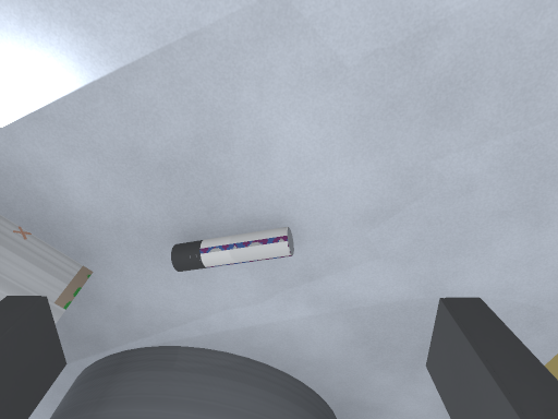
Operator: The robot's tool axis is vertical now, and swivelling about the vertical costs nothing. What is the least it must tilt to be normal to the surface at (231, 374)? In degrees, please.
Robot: 86
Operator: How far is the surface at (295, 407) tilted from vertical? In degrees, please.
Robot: 4
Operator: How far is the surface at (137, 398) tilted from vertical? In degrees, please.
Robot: 3
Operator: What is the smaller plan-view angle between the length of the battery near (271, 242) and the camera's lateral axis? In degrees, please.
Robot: 14
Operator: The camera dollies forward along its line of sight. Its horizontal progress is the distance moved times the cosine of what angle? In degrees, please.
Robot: 56
